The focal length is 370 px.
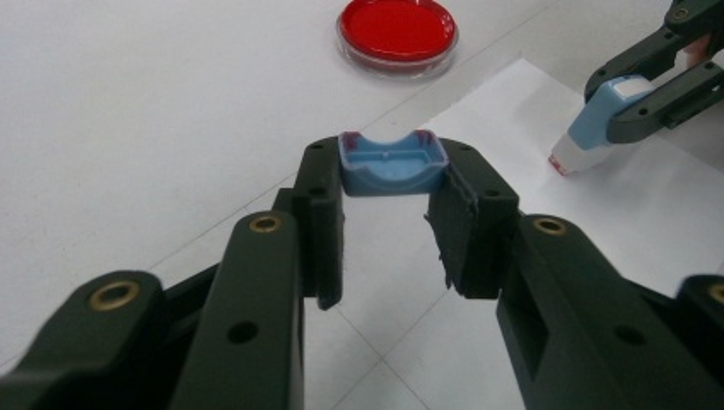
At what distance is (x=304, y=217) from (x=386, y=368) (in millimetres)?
87

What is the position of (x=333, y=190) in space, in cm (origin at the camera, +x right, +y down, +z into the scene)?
(-0.6, -0.3, 8.0)

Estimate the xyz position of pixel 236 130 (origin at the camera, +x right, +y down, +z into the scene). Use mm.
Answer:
(-68, -41, 202)

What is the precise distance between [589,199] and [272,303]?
18.3cm

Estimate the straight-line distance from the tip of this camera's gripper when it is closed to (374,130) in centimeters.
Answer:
10.5

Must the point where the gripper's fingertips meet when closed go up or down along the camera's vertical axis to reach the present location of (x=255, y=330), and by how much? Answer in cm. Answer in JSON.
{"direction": "down", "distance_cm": 2.3}

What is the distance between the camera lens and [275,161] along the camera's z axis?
191 millimetres

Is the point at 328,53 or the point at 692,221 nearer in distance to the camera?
the point at 692,221

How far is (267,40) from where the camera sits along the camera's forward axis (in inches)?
9.78

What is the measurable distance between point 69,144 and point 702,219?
12.70 inches

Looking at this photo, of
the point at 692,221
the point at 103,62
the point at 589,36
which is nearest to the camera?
the point at 692,221

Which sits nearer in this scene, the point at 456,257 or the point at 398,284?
the point at 456,257

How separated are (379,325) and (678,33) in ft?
0.59

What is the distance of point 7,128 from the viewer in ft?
0.64

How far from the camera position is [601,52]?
25.8 cm

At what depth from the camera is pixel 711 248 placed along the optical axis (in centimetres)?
17.3

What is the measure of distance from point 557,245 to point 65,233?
192 mm

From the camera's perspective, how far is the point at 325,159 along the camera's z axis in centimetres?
8.9

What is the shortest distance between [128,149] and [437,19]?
20.5 centimetres

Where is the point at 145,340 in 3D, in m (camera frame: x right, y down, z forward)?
(-0.032, 0.020, 0.054)

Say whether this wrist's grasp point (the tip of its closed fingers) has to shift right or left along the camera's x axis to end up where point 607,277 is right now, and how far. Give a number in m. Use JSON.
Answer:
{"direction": "right", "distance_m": 0.035}

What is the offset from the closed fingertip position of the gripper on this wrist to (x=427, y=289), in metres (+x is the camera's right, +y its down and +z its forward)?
(0.023, 0.040, 0.048)

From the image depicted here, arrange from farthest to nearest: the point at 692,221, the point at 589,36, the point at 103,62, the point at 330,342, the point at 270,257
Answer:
the point at 589,36
the point at 103,62
the point at 692,221
the point at 330,342
the point at 270,257

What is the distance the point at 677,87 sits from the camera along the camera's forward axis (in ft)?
0.49

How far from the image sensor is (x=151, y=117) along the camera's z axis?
204mm

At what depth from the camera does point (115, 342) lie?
0.161 feet

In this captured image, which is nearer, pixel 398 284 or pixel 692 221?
pixel 398 284
